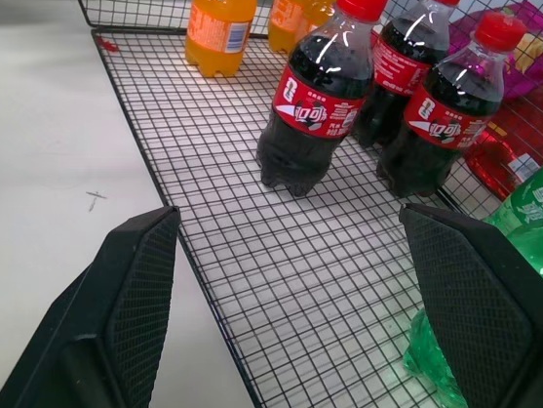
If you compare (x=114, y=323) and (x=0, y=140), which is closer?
(x=114, y=323)

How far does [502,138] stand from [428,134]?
152 mm

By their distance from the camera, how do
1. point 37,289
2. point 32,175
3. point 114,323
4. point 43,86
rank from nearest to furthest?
point 114,323, point 37,289, point 32,175, point 43,86

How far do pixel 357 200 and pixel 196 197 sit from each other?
145 millimetres

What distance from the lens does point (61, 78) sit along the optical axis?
1.068 ft

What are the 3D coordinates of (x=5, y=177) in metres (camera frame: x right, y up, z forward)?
(-0.176, 0.018, 0.244)

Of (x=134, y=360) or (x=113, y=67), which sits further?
(x=113, y=67)

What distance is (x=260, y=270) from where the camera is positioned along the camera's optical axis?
26.3 cm

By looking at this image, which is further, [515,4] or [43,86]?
[515,4]

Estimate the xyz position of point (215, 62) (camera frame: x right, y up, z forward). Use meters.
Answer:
(-0.057, 0.144, 0.389)

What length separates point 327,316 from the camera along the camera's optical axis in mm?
255

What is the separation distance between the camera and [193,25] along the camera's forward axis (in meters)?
0.368

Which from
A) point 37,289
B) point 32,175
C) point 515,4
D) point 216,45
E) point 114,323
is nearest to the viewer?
point 114,323

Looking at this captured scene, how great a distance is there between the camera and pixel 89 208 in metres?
0.250

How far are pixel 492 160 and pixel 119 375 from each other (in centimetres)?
44.1

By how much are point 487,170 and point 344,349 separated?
0.281m

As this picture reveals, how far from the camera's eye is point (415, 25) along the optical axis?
321 millimetres

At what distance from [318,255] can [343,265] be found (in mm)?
21

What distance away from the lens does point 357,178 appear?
36.5 centimetres

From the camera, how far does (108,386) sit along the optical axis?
61mm

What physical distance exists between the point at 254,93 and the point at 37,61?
20.8 cm

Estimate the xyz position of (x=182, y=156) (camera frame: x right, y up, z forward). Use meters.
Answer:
(-0.072, 0.039, 0.309)

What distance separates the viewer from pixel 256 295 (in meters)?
0.248
